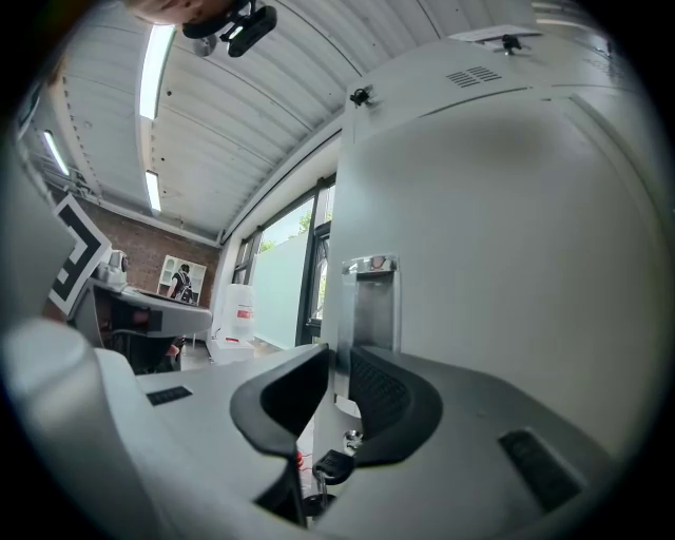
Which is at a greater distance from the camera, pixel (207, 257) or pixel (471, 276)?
pixel (207, 257)
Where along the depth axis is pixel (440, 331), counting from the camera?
around 9.6 centimetres
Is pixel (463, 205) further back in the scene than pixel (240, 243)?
no
